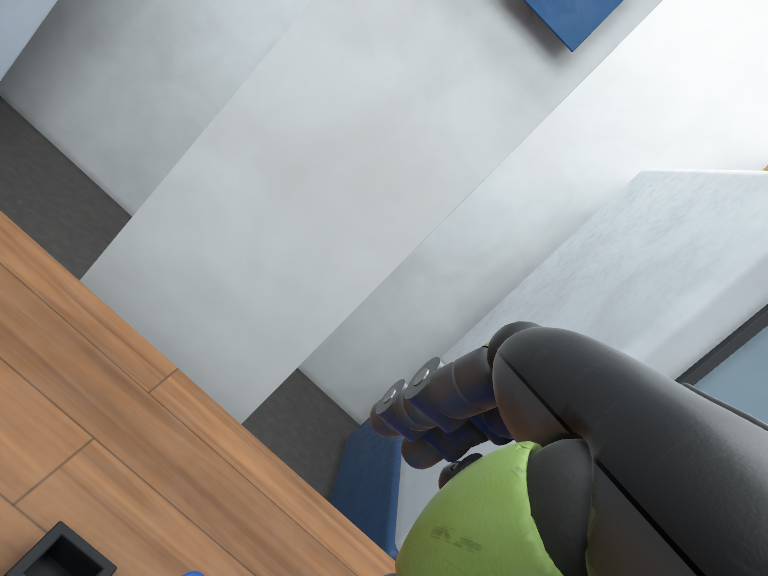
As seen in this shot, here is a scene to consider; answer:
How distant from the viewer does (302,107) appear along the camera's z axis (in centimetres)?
118.8

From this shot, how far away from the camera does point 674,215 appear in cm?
184.2

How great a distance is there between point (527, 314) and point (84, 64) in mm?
2549

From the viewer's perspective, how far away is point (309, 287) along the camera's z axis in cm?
127.5

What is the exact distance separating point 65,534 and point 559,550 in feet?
1.668

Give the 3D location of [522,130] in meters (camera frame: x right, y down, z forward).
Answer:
(0.294, -0.335, 1.165)

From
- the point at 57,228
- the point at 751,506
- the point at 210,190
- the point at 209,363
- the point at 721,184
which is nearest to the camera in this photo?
the point at 751,506

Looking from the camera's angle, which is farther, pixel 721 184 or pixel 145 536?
pixel 721 184

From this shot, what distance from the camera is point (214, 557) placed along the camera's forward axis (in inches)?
23.39

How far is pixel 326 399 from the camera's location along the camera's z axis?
3096mm

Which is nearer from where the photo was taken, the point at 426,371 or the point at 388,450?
the point at 426,371

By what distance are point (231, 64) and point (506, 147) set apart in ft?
6.836

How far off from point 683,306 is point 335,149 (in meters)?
0.972

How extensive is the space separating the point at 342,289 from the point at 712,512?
1.216m

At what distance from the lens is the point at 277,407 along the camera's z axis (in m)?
2.645

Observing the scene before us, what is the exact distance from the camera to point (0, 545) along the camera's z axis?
0.445 m

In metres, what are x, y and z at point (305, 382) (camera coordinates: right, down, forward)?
(-0.438, 0.527, 3.060)

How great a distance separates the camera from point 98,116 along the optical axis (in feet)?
9.470

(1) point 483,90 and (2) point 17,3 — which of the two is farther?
(2) point 17,3

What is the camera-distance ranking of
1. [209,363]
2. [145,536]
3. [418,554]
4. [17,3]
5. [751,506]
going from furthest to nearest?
[17,3] > [209,363] > [145,536] > [418,554] > [751,506]

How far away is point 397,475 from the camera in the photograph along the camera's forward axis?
2013mm

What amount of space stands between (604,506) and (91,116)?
11.011ft

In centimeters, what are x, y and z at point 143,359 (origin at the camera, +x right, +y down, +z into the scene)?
(-33.0, 9.8, 75.3)
